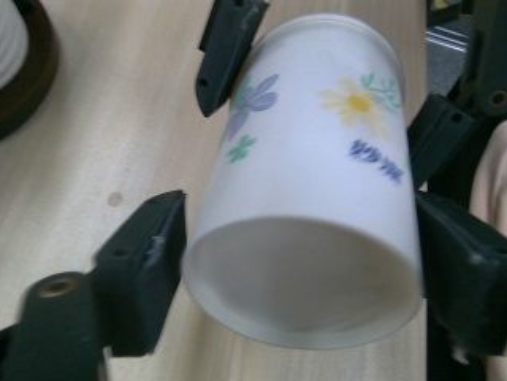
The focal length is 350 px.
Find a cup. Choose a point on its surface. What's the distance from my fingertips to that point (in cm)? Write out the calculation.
Where the fingertips would meet: at (291, 213), depth ≈ 11.4 cm
Cup: at (306, 183), depth ≈ 6.6 cm
Ahead = object depth - fingertip depth = 6.6 - 11.4 = -4.8 cm
Right of the fingertips ≈ -0.1 cm
Down from the fingertips ≈ -0.9 cm
Straight-line distance = √(ahead² + right² + down²) = √((-4.8)² + (-0.1)² + (-0.9)²) = 4.9 cm
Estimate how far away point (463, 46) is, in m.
1.286
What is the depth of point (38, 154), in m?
0.150
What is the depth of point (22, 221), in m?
0.139
